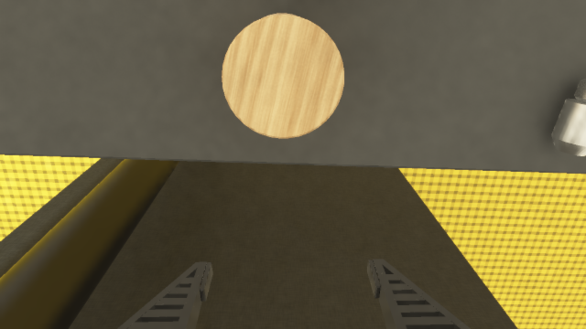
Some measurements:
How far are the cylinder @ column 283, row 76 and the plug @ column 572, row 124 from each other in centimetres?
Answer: 17.5 cm
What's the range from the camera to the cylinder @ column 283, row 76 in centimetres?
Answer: 14.6 cm
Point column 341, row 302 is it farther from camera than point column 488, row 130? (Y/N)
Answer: Y
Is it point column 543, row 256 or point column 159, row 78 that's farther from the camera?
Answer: Point column 543, row 256
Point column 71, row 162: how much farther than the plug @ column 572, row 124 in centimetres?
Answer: 93.8 cm
